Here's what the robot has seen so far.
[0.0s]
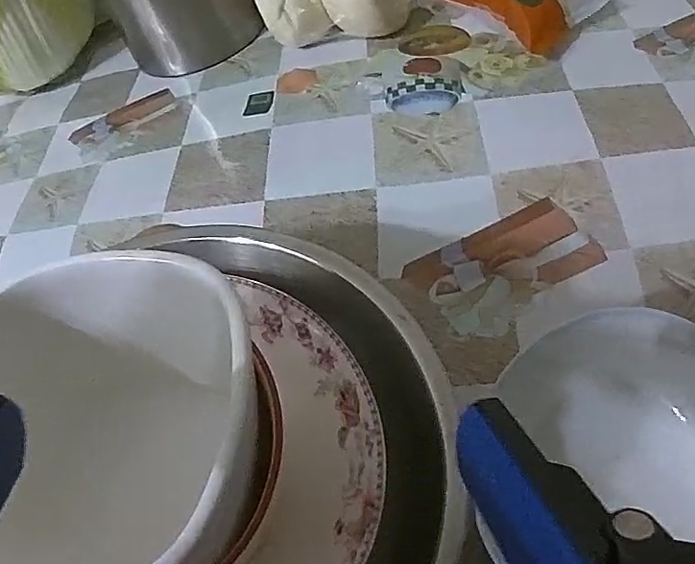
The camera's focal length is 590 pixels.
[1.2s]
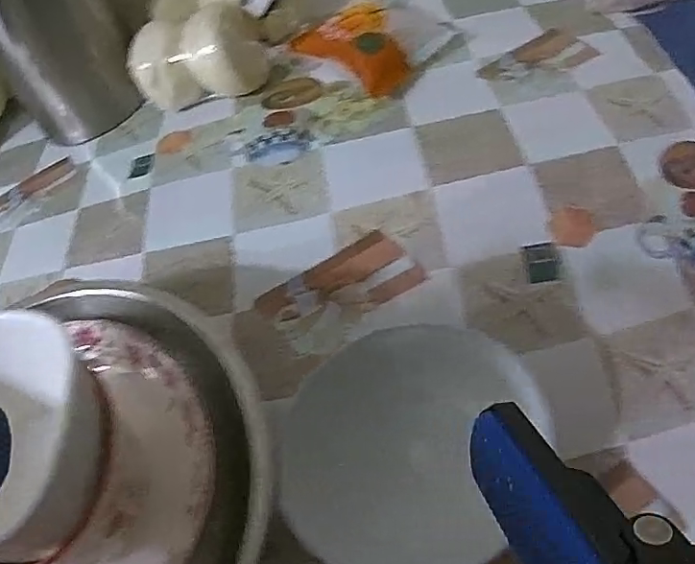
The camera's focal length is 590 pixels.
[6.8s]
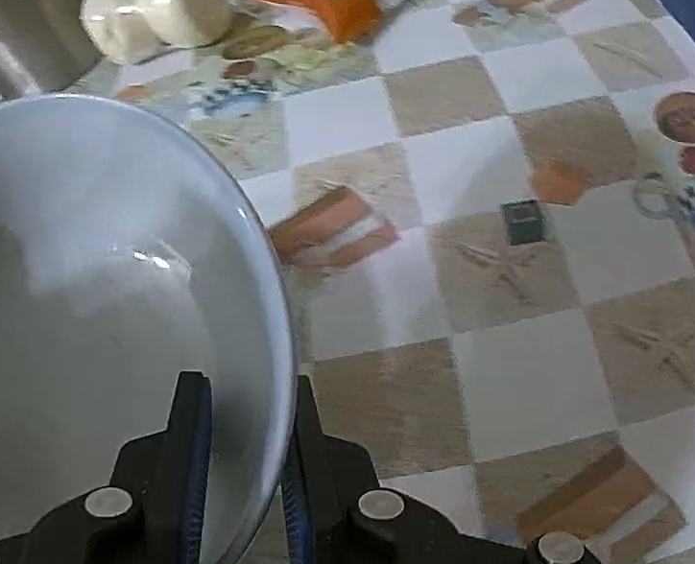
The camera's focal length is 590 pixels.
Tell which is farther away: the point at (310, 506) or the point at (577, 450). point at (577, 450)
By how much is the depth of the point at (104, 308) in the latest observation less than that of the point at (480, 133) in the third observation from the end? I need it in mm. 202
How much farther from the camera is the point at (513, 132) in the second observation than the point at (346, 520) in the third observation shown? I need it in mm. 307
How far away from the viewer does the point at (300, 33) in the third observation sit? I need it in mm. 405
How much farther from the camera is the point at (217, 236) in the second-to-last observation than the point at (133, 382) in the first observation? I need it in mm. 189
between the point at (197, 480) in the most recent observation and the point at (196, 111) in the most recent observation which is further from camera point at (196, 111) in the most recent observation
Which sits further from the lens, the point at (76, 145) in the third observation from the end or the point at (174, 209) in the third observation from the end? point at (76, 145) in the third observation from the end
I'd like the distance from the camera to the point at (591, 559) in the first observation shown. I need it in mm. 72
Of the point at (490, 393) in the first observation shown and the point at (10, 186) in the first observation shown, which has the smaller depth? point at (490, 393) in the first observation shown
